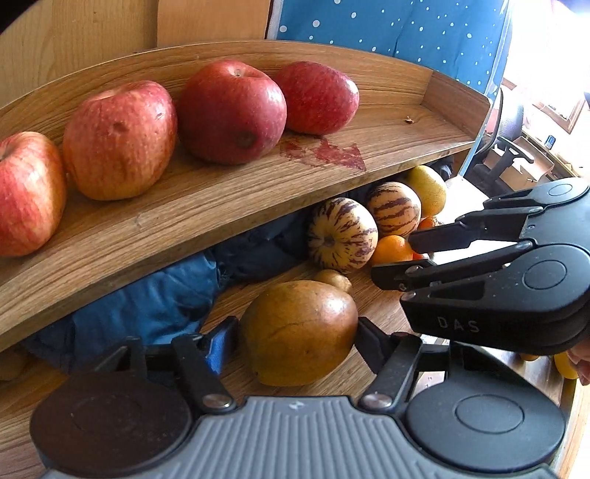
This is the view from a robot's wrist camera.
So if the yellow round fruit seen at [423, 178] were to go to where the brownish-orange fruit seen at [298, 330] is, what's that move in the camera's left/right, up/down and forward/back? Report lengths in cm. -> left by 11.8 centimetres / down by 10.3 centimetres / back by 11.8 centimetres
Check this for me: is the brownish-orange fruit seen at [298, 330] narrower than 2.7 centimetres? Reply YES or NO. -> NO
